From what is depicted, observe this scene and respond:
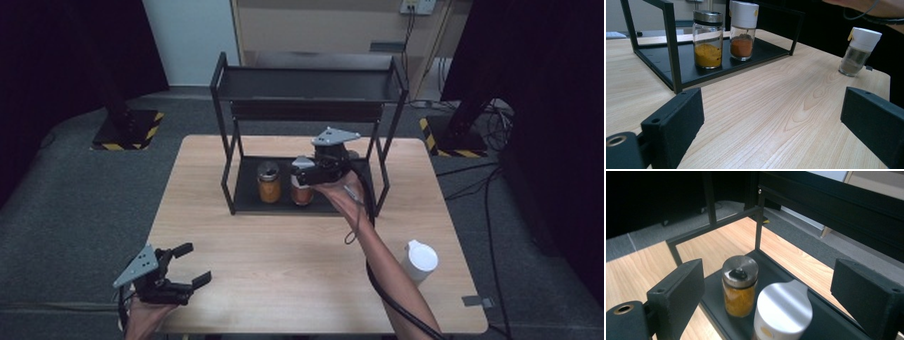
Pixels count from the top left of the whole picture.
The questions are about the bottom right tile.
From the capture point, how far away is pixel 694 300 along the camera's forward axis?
0.278 feet

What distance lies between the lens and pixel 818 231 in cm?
166.6

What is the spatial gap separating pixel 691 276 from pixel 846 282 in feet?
0.280

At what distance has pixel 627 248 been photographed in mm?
1301

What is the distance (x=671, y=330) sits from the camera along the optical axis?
6.4 cm

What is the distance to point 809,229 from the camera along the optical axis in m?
1.698

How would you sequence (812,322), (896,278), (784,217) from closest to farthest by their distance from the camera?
(812,322) < (896,278) < (784,217)

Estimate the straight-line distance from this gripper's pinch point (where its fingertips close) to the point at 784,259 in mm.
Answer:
359

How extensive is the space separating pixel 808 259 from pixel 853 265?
1.312 feet

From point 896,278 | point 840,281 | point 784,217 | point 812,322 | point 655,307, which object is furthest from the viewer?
point 784,217

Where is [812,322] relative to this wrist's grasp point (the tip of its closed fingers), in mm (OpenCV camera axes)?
(114, 137, 213)

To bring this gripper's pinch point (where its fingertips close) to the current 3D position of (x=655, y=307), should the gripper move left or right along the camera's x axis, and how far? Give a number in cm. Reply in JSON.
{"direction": "left", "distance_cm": 4.9}

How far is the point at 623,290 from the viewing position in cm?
38.3

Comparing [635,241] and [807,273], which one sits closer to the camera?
[807,273]

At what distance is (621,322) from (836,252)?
1.640 metres

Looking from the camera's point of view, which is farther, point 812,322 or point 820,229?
point 820,229

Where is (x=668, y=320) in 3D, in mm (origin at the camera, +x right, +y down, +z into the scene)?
(-36, 26, 62)

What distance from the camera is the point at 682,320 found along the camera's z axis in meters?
0.072

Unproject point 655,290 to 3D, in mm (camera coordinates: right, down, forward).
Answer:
(-40, 14, 61)

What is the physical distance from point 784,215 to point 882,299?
193.7 centimetres

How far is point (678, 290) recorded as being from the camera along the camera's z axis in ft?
0.224

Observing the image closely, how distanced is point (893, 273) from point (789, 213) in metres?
1.168

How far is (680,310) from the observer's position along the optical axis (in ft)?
0.232

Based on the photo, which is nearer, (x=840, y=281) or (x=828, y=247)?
(x=840, y=281)

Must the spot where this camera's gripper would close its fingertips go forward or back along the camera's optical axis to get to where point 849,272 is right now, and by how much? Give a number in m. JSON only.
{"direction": "back", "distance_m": 0.029}

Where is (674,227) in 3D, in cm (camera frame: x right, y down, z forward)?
(-82.6, -29.4, 156.7)

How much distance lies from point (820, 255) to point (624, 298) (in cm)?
141.3
